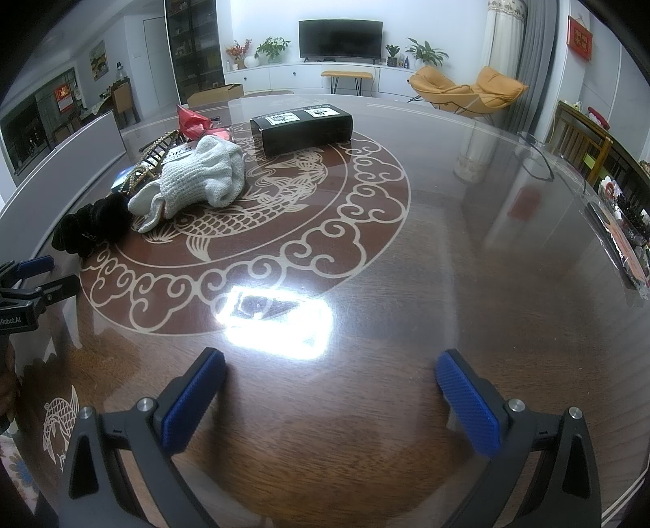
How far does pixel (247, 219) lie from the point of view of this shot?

Somewhere near 17.3 cm.

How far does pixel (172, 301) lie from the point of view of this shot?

Somewhere near 13.2 cm.

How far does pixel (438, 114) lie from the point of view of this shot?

Somewhere near 36.6 cm.

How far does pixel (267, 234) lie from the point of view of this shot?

Somewhere near 16.3 cm.

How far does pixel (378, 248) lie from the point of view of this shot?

Somewhere near 15.4 cm.

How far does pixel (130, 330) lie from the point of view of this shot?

Somewhere near 11.8 cm.

